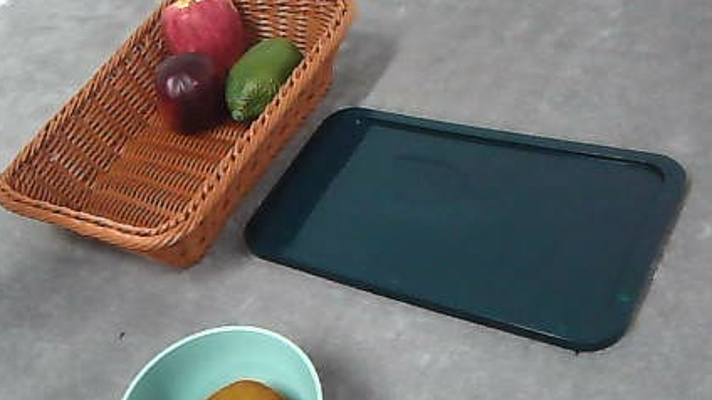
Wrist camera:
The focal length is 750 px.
[request] How far from the camera would you say the red apple is?
[reply] 64 cm
[request] So which is further, the dark green rectangular tray or the brown wicker basket?
[reply] The brown wicker basket
[request] Find the distance between the green fruit at (262,76) and the camera.
[reply] 59 cm
[request] What is the longest measurement of the dark green rectangular tray?
[reply] 27 cm
[request] how far apart the dark green rectangular tray at (467,221) and the brown wicker basket at (153,155)
[reply] 27 cm
[request] I'd like to know the distance between the dark red-purple fruit at (190,86) and the red apple at (204,26).
[reply] 7 cm
